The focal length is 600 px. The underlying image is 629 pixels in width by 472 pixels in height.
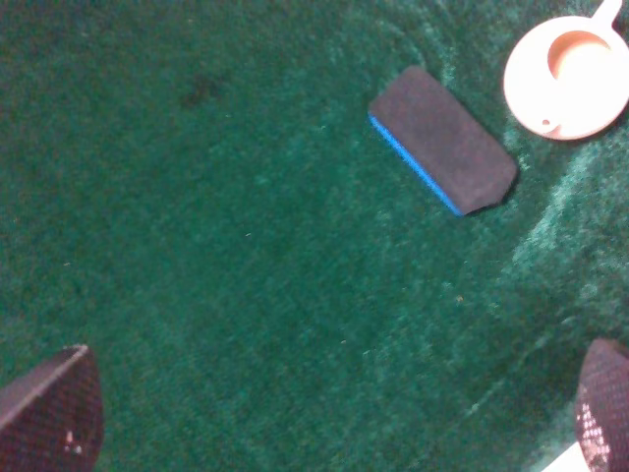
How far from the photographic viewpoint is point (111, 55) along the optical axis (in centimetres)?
50.5

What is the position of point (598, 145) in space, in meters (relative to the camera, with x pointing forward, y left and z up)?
(0.466, -0.219, 0.068)

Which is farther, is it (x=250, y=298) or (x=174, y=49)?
(x=174, y=49)

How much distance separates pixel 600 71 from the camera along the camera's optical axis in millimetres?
438

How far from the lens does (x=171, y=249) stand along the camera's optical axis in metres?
0.47

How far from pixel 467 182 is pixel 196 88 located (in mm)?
231

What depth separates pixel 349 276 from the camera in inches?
17.97

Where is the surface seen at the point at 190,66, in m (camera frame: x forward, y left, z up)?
(0.498, 0.102, 0.138)

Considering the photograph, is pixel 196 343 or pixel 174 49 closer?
pixel 196 343

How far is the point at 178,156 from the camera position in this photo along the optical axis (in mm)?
484

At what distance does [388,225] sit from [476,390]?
136mm

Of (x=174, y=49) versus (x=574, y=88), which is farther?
(x=174, y=49)

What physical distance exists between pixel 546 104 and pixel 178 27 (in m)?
0.30

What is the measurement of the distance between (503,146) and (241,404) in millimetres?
282

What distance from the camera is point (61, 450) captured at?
0.09 meters

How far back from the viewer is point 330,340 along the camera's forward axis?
0.45 metres

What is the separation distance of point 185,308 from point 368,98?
220mm

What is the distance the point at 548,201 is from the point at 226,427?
296 millimetres

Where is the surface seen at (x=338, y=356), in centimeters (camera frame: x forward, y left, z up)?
(44.6, -1.9, -9.2)

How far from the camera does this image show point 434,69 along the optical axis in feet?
1.59

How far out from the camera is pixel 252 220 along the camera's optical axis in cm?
47.0
